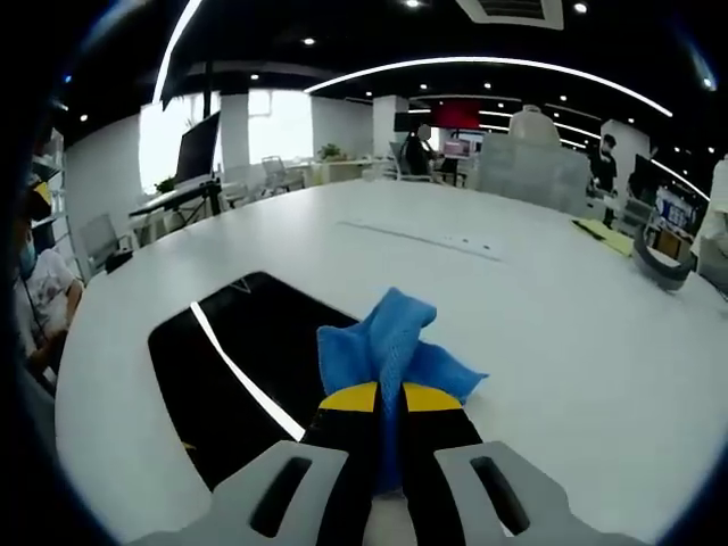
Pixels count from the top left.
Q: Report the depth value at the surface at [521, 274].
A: 0.26 m
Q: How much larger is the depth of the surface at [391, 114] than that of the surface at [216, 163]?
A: 1.58 m
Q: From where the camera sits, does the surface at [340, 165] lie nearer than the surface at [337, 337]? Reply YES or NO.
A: NO
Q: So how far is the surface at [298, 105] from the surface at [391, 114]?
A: 2.26 m
